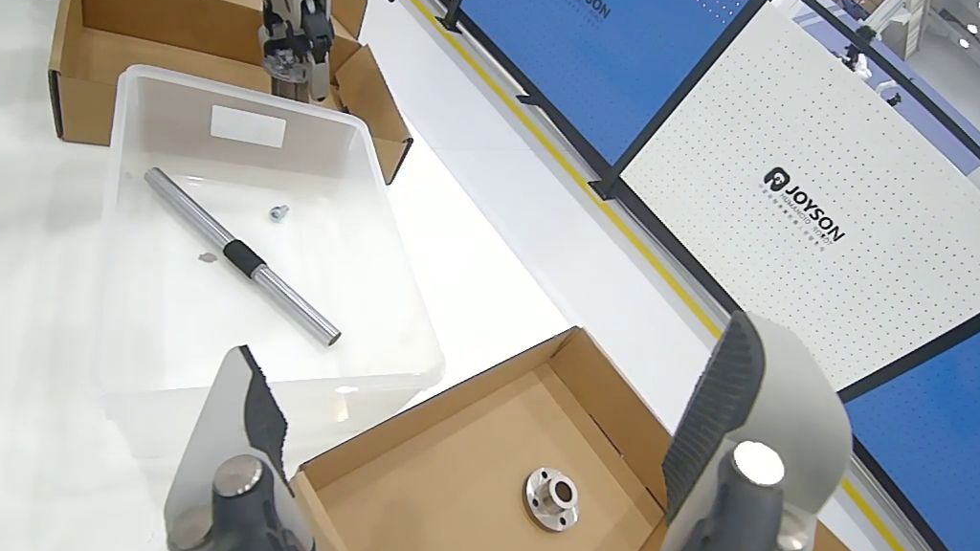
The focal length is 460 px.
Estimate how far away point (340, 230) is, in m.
0.452
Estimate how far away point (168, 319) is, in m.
0.318
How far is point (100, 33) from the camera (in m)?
0.494
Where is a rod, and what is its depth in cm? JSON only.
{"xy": [169, 192], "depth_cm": 37.5}
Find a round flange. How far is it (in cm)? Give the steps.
Position in the image: (552, 497)
Endpoints: (524, 499), (578, 499)
Size in pixels = 578 - 524 = 54 px
Physical size ≈ 4.6 cm
Depth = focal length × physical size / size in pixels = 460 × 4.6 / 54 = 39.2 cm
